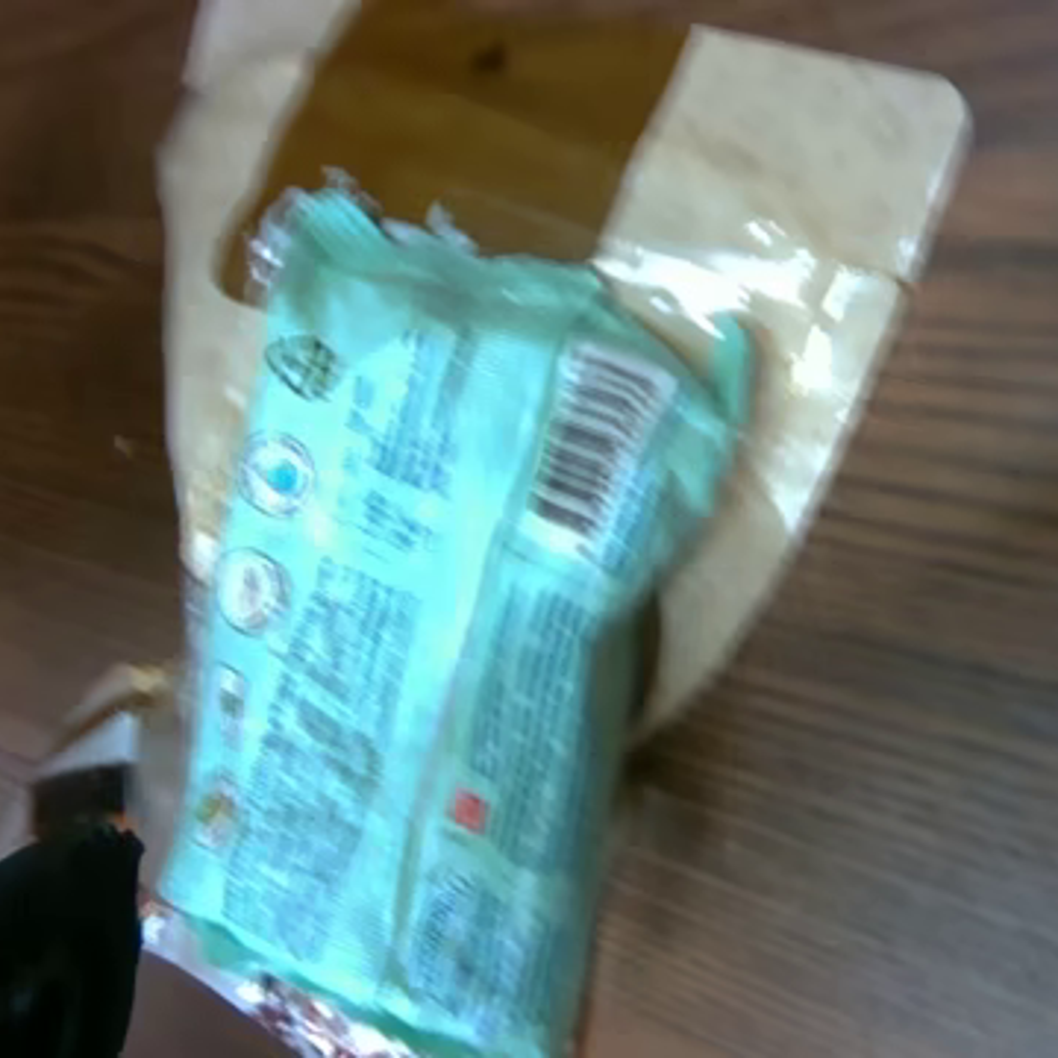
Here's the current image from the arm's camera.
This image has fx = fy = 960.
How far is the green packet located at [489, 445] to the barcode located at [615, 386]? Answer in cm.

2.0 cm

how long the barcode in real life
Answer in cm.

2.6 cm

